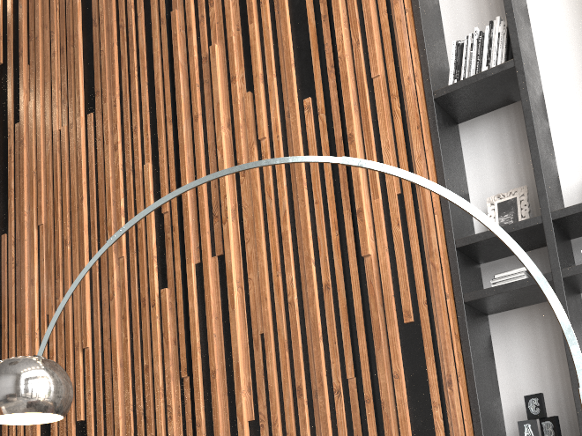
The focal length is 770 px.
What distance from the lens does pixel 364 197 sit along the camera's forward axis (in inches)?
157

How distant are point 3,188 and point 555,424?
4.26 meters

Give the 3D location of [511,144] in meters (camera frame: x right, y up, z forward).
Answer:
(1.15, 0.37, 4.18)

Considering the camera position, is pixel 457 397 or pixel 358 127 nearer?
pixel 457 397

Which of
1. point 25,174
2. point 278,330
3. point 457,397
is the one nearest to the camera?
point 457,397

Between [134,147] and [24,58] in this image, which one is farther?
[24,58]

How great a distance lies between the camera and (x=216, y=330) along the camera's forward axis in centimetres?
429

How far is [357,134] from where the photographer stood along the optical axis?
4136mm

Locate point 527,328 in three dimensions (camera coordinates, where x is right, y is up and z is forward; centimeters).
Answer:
(118, -55, 382)

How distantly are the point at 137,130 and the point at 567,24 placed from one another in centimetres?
260

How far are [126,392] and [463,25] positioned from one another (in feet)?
9.39

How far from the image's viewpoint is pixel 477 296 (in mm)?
3669

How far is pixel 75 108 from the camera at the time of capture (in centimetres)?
556

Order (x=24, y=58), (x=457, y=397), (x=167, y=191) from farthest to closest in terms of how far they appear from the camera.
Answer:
(x=24, y=58), (x=167, y=191), (x=457, y=397)

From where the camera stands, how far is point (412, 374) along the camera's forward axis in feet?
11.7

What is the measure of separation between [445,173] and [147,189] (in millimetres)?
1901

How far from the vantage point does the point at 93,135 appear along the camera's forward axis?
5.38m

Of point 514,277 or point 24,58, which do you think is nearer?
point 514,277

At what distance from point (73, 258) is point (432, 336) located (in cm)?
263

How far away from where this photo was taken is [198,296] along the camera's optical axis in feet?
14.6

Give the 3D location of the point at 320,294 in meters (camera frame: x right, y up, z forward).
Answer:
(0.15, -0.39, 3.99)

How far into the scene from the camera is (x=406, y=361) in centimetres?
361

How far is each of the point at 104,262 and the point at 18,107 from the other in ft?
5.61
